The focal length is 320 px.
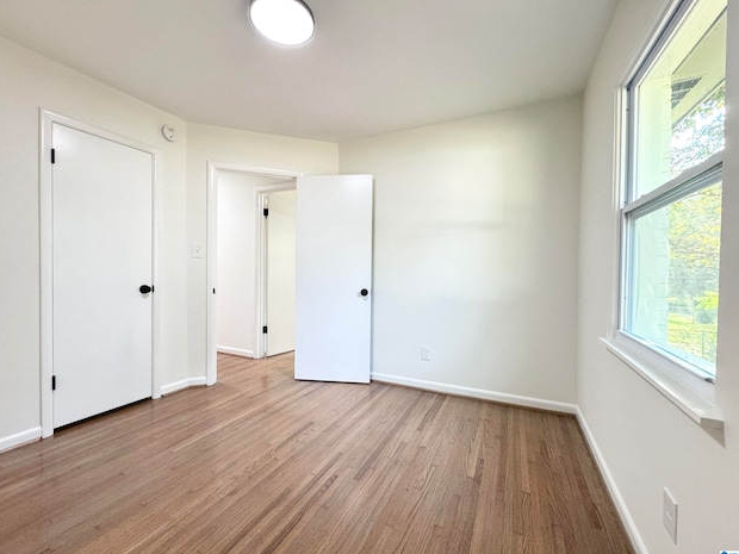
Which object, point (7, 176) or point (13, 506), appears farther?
point (7, 176)

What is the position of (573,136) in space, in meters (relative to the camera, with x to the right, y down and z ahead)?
(1.52, -1.05, 2.40)

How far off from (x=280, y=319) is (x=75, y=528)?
282 cm

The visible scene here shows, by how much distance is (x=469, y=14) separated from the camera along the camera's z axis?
161 cm

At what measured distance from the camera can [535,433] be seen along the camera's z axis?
2.17 meters

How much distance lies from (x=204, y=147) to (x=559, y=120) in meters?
3.00

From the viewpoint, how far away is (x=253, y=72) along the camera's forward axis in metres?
2.10

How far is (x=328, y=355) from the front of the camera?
3152 millimetres

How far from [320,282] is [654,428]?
2.56 meters

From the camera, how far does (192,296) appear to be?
2.94 meters

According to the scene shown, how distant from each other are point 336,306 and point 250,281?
4.50 ft

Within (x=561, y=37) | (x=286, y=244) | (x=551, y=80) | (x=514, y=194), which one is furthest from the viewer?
(x=286, y=244)

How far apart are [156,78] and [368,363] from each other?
9.17 feet

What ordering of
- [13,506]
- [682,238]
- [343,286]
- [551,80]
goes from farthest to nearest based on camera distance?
[343,286] → [551,80] → [13,506] → [682,238]

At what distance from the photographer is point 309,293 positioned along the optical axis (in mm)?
3177

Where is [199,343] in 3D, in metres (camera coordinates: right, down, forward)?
(-1.58, 0.62, 2.96)

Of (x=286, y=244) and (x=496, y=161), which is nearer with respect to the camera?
(x=496, y=161)

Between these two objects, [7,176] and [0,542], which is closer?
[0,542]

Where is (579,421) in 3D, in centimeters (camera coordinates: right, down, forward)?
(149, 102, 228)

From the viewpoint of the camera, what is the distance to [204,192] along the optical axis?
2.93m

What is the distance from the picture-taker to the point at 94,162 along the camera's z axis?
2.26m

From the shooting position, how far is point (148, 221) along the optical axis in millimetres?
2608

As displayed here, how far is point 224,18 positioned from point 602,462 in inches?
120
